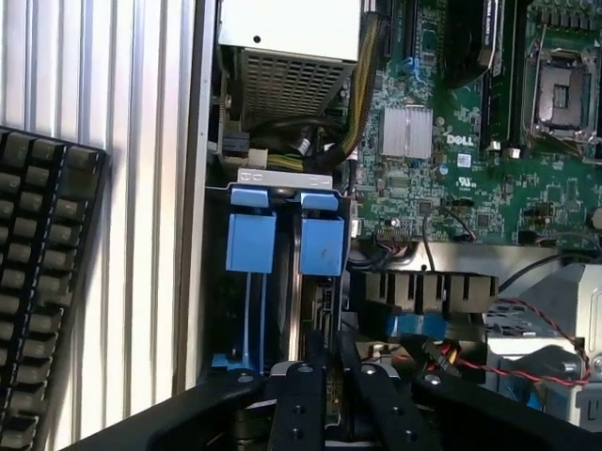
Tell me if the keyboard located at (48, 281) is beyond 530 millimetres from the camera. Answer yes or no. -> no
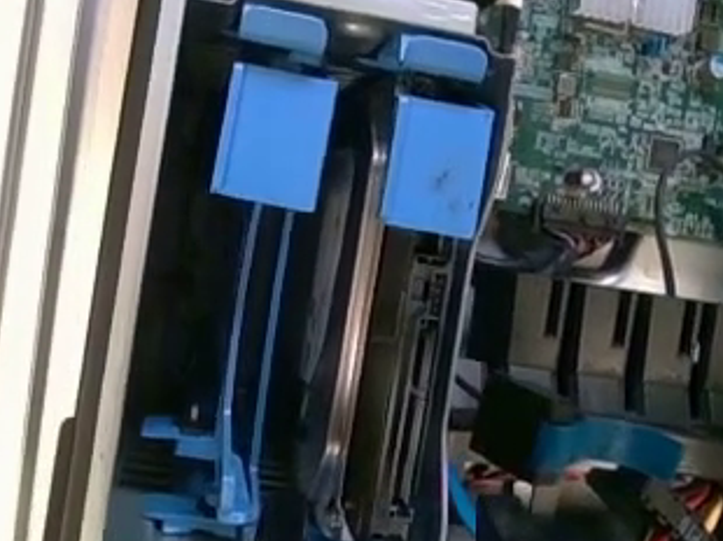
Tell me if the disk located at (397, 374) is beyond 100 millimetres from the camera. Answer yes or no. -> yes
